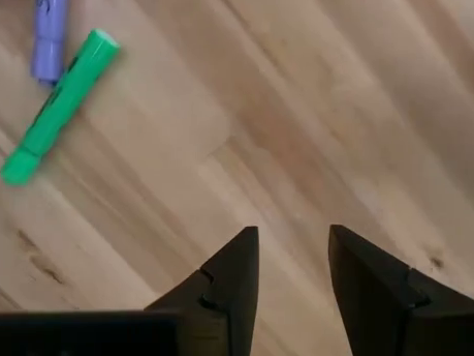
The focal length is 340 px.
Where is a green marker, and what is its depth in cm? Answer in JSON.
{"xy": [99, 50], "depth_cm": 21.1}
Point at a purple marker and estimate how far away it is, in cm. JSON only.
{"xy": [46, 40], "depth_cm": 20.9}
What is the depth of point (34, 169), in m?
0.23
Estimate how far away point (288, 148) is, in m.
0.23
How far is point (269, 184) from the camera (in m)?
0.24
